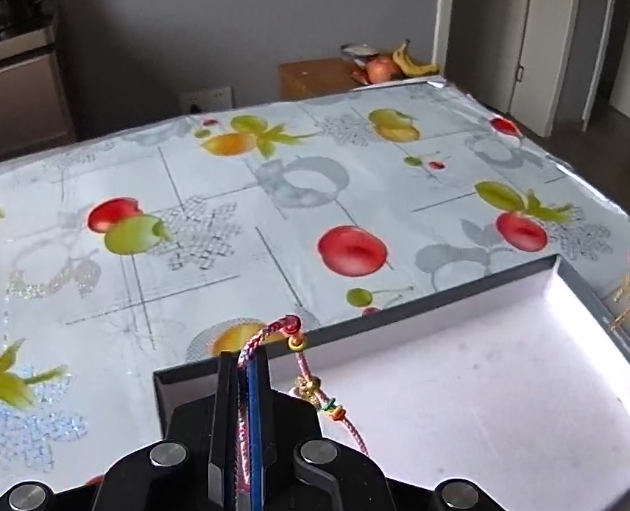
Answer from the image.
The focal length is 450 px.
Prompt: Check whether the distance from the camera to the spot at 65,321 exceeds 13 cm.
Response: yes

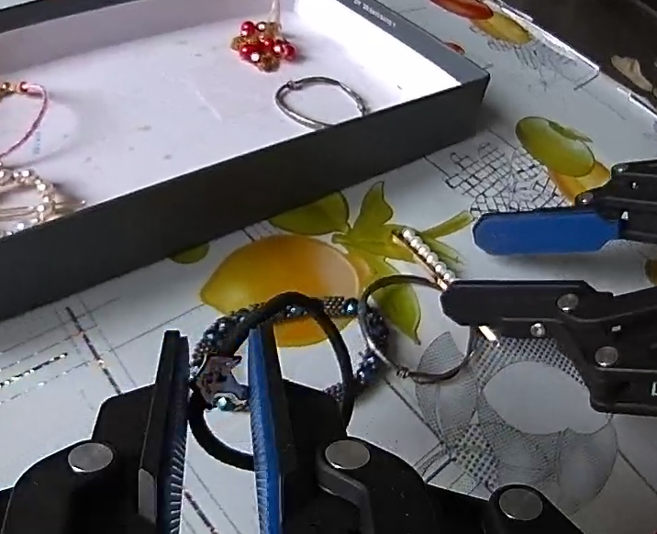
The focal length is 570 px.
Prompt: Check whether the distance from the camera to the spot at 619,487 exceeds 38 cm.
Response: no

